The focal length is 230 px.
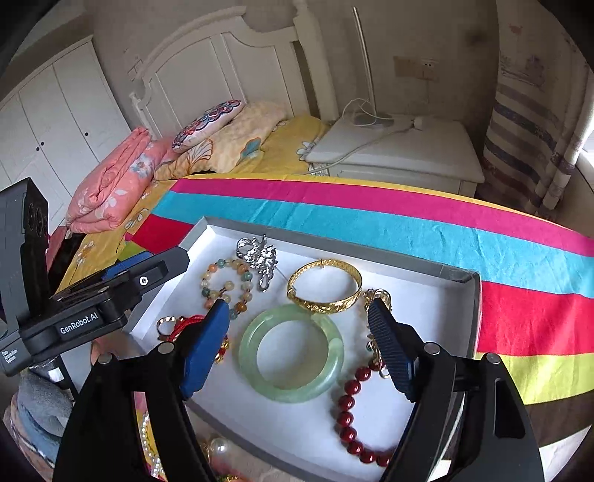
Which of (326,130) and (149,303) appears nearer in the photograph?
(149,303)

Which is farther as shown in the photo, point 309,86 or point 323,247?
point 309,86

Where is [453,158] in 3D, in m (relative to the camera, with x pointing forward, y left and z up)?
(0.496, -0.431, 0.243)

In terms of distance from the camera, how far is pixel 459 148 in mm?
516

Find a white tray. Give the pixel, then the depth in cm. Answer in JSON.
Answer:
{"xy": [427, 293], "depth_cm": 16.2}

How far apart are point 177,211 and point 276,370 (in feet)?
1.03

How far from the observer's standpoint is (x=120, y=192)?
2.544 ft

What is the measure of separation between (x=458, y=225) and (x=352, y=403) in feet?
0.65

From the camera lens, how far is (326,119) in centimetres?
86.6

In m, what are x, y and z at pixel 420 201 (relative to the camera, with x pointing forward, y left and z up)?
(0.232, -0.138, 0.050)

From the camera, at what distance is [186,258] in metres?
0.14

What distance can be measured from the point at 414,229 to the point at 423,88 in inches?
30.60

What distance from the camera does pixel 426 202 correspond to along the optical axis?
22.8 cm

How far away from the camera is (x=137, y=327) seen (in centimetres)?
19.1

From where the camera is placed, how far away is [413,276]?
0.550 ft

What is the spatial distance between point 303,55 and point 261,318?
0.95 meters

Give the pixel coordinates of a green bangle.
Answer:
(291,352)

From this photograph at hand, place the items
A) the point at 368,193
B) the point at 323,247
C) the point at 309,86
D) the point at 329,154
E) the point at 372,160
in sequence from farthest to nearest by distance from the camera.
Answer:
1. the point at 309,86
2. the point at 329,154
3. the point at 372,160
4. the point at 368,193
5. the point at 323,247

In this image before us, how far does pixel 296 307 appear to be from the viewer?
6.54 inches
